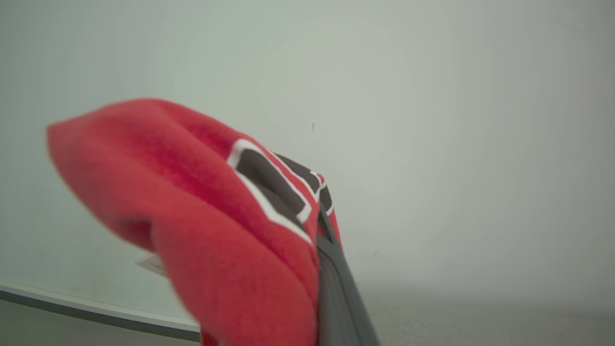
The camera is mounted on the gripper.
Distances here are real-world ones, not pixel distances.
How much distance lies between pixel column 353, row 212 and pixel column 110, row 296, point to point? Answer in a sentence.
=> The estimated distance from pixel column 110, row 296 to pixel column 353, row 212 is 635 millimetres.
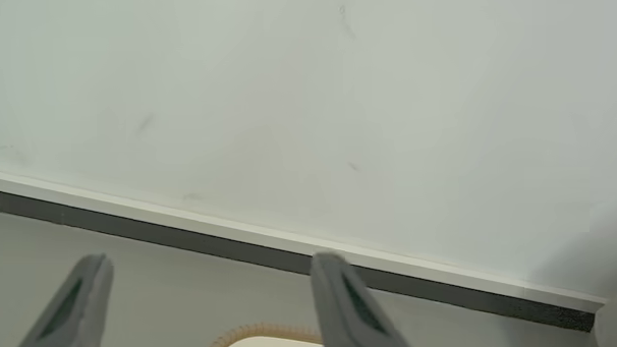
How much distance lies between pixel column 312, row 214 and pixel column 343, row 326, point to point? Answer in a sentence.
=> The estimated distance from pixel column 343, row 326 to pixel column 312, row 214 is 634 millimetres.
